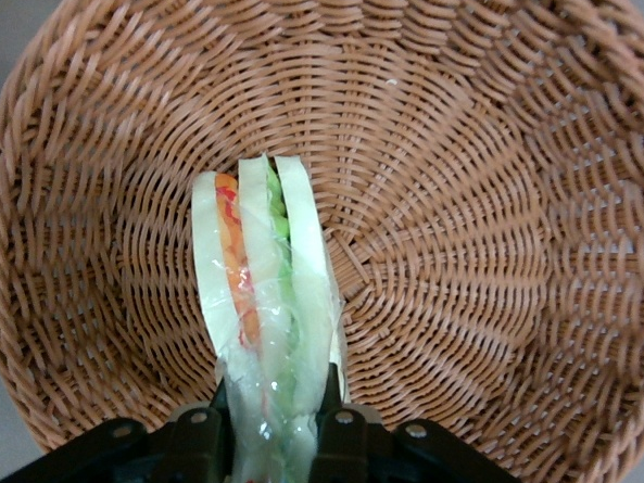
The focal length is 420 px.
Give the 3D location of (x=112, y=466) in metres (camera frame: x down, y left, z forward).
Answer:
(0.054, 0.051, 0.099)

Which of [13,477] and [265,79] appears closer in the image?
[13,477]

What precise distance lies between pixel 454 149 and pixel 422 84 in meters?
0.033

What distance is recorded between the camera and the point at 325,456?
0.092 m

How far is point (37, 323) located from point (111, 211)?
61 mm

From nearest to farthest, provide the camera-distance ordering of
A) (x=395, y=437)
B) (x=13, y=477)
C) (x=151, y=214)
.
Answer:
(x=13, y=477) → (x=395, y=437) → (x=151, y=214)

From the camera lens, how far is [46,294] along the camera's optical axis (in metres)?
0.188

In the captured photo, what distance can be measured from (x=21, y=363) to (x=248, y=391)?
0.123 metres

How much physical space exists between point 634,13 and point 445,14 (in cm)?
6.4

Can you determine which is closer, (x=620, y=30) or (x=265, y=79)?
(x=620, y=30)

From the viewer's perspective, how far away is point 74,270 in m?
0.197

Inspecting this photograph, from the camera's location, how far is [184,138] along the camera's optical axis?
19.9 cm

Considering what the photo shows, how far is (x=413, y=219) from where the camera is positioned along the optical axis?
0.204 metres

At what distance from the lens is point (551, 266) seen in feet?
0.669

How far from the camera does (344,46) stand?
0.193 metres

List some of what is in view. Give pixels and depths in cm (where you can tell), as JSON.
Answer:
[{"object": "round reddish-brown wicker basket", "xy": [487, 201], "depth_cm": 19.9}, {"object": "clear-wrapped triangular white-bread sandwich", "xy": [261, 309]}]

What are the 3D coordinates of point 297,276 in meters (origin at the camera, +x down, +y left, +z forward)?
(0.012, 0.009, 0.143)

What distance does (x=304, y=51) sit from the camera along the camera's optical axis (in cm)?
19.2
